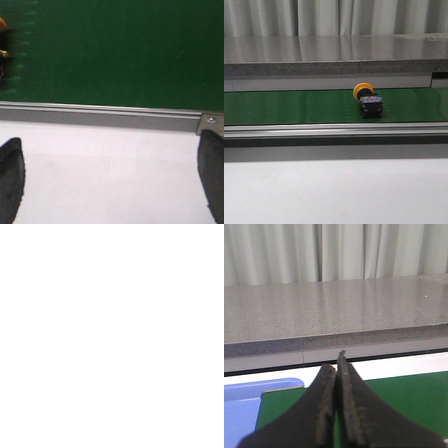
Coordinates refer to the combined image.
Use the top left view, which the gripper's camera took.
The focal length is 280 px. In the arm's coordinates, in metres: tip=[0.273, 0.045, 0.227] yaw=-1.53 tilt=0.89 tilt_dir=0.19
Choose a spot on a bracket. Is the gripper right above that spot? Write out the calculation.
Bracket: at (220, 122)
Where the gripper would land: (151, 207)
Gap right in the image: about 0.075 m
Gap up in the image: about 0.064 m
Image right, in the arm's axes = (cos(yaw), sin(yaw)) = (cos(-1.53), sin(-1.53)) = (0.041, -0.999)
Image up, in the arm's axes = (-sin(yaw), cos(yaw)) = (0.999, 0.041)
Move = gap right * image right + gap up * image up = 0.075 * (0.041, -0.999) + 0.064 * (0.999, 0.041) = (0.067, -0.072) m
Target = tip + move = (0.273, 0.045) + (0.067, -0.072) = (0.340, -0.027) m
Distance to move = sqrt(0.067^2 + (-0.072)^2) = 0.098 m
Lined up (within 0.02 m)? 0.098 >= 0.02, so no
